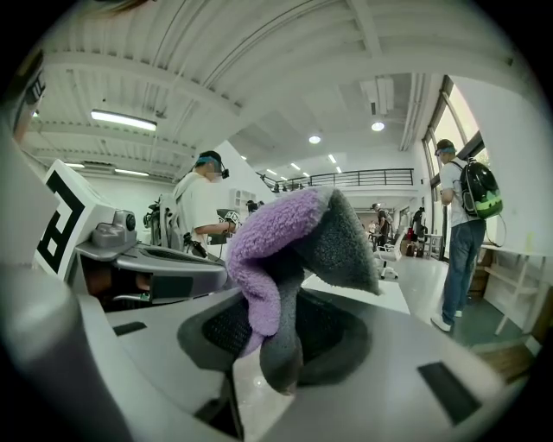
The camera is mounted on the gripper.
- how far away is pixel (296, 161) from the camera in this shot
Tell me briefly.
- The depth is 5.99 meters.
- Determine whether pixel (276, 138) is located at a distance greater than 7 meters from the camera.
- no
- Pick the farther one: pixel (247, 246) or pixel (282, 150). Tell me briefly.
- Pixel (282, 150) is more distant.
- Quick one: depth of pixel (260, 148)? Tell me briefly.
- Estimated at 5.39 meters.
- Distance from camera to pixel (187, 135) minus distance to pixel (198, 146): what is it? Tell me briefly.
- Depth difference is -0.36 meters.
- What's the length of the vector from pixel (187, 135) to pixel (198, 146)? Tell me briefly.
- 0.37 meters
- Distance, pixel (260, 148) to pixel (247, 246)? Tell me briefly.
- It's about 6.36 meters.
